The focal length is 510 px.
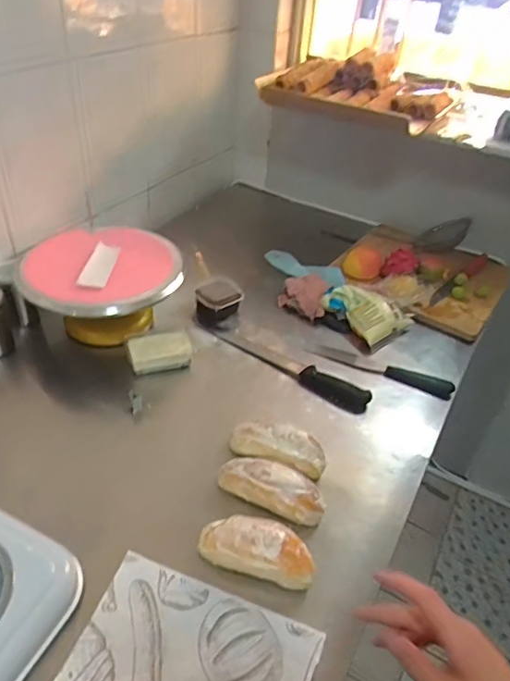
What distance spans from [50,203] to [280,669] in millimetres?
877

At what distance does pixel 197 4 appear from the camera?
3.822 ft

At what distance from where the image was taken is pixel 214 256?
4.367 feet

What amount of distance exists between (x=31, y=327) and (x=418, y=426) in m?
0.747

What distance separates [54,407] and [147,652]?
467mm

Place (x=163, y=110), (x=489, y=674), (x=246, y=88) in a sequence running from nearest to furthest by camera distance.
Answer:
(x=489, y=674) → (x=163, y=110) → (x=246, y=88)

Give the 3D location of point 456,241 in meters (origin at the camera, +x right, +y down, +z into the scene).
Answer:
(0.491, -0.239, 1.274)

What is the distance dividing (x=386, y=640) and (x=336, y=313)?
0.689 meters

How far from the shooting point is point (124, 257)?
951 millimetres

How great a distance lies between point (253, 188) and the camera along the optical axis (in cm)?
154.7

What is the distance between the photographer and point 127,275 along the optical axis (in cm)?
92.4

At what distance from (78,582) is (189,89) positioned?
3.569ft

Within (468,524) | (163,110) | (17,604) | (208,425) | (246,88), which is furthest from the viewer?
(468,524)

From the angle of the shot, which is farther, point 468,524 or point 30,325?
point 468,524

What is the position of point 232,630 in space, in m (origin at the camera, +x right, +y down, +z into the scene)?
(-0.026, 0.329, 0.576)

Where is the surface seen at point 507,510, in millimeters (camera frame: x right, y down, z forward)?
(805, 541, 1649)

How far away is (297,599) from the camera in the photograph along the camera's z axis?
2.022ft

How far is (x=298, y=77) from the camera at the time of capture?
1167 millimetres

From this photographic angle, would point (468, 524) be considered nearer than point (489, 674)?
No

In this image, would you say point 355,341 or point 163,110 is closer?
point 355,341

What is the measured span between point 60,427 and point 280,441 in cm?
38.6

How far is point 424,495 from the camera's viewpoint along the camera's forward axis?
5.372 ft

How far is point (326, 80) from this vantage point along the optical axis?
1.268 metres
